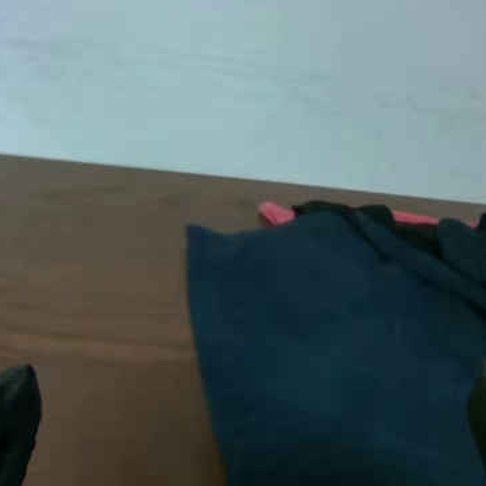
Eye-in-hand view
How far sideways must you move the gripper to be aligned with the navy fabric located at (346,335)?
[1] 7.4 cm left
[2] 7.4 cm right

[2]

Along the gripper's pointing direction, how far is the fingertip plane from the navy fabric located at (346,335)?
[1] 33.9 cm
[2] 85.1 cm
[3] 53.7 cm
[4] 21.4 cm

[4]

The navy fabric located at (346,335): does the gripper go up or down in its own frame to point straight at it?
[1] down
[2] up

[1]

